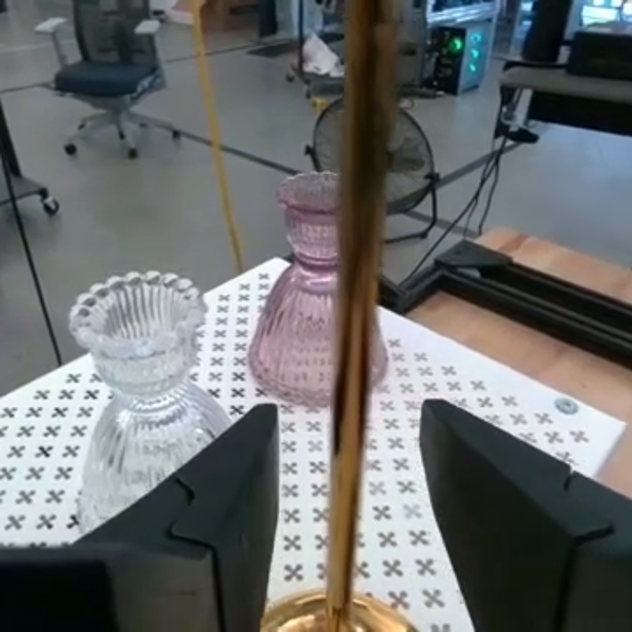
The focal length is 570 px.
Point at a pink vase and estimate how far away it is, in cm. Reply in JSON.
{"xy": [294, 348], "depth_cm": 25.4}
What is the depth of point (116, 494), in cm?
19.1
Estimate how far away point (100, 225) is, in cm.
258.6
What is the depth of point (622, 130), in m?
0.741
